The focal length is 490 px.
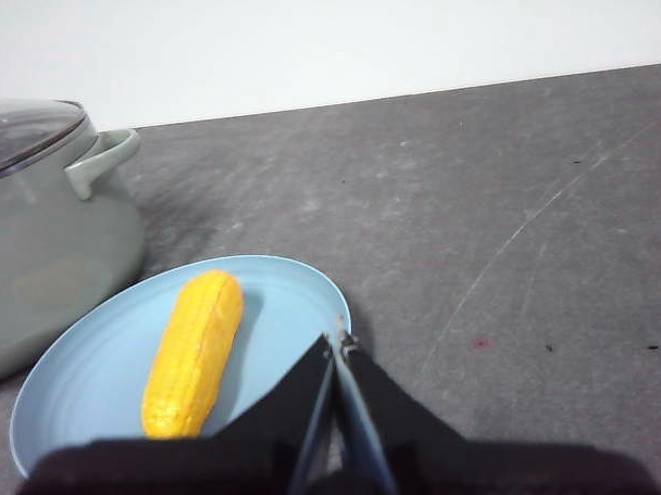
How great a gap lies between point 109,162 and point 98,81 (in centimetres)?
59.7

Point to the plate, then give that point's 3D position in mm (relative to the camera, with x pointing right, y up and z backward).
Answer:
[83,371], at (-160, -81, -320)

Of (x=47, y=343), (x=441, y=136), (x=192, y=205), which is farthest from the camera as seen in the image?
(x=441, y=136)

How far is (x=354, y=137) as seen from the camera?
0.634 meters

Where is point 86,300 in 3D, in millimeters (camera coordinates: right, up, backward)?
(-171, -37, -347)

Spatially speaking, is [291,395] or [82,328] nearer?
[291,395]

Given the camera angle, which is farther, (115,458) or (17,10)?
(17,10)

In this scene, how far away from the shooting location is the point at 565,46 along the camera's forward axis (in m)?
0.652

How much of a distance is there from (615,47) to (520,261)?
463mm

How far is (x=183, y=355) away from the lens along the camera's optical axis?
273mm

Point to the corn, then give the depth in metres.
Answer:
[195,351], 0.276 metres

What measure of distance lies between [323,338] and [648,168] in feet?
1.380

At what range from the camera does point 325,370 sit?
105 millimetres

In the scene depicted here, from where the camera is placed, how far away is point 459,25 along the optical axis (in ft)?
2.185

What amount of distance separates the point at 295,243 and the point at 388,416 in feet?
1.151

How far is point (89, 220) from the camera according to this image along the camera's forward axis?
347 millimetres

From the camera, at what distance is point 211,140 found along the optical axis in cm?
73.5

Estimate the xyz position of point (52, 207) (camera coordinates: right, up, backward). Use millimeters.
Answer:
(-180, 26, -322)

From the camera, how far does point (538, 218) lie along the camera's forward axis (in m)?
0.390
